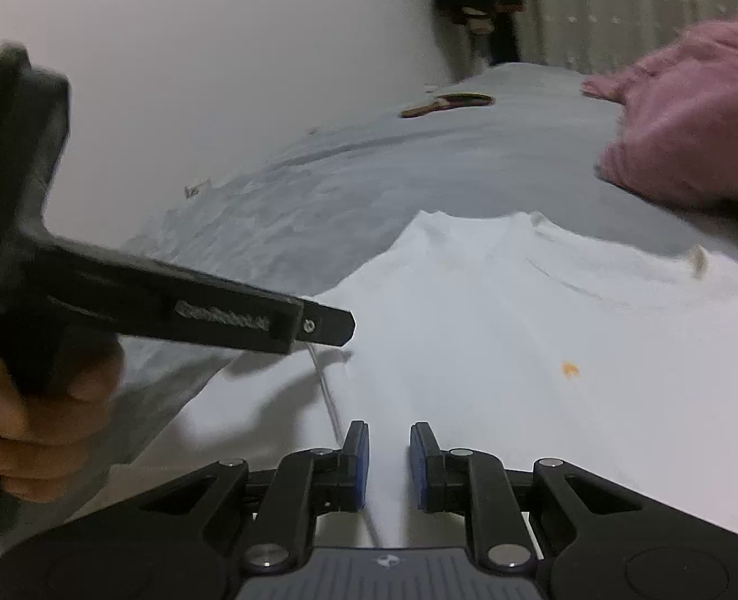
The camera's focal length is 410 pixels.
Give me the range from the camera to the white T-shirt at pixel <579, 351>. In millimetres, please. 190
So how far away from us is the point at <452, 30> in this picture? In millimetres, please. 2055
Is the distance from the camera to the point at <320, 82> smaller than the distance from the camera to the point at <244, 110>? Nope
